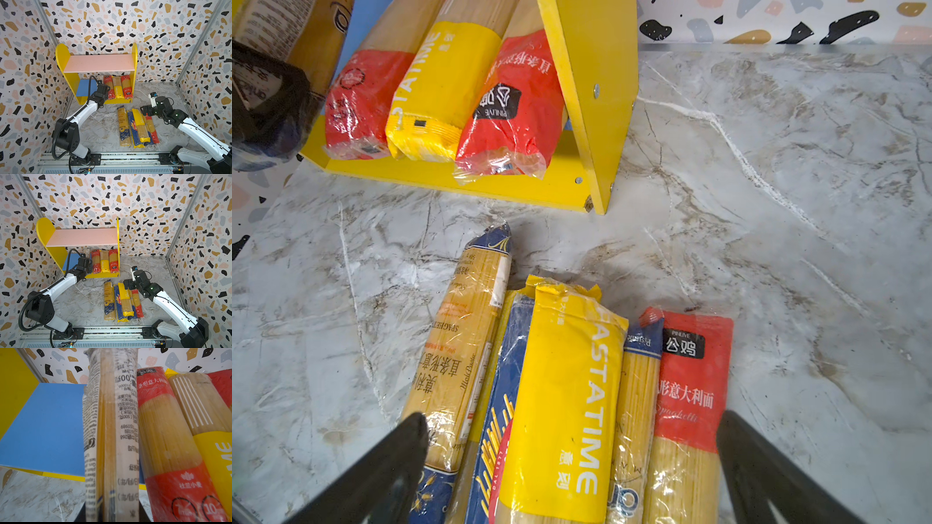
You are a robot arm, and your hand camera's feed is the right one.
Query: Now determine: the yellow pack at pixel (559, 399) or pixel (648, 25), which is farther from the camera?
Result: Probably pixel (648, 25).
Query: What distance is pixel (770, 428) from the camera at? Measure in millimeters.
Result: 263 mm from the camera.
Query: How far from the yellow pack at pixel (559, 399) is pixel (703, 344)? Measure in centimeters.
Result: Straight line: 13.3 cm.
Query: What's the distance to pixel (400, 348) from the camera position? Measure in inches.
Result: Approximately 14.2 in.
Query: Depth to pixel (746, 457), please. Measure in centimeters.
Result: About 8.1 cm.
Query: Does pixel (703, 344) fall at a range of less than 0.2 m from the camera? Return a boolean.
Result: False
